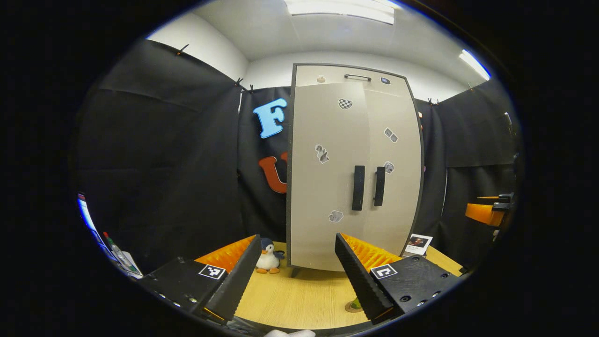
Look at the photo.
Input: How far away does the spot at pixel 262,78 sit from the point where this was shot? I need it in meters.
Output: Maybe 1.439 meters.
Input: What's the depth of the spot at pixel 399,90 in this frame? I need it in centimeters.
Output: About 42.9 centimeters.
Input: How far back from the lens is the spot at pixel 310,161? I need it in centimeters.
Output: 46.9 centimeters.
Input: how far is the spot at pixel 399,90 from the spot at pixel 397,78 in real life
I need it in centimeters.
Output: The distance is about 7.9 centimeters.
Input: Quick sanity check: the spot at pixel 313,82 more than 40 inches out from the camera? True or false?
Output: false
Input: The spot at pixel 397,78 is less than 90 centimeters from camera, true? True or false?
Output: true
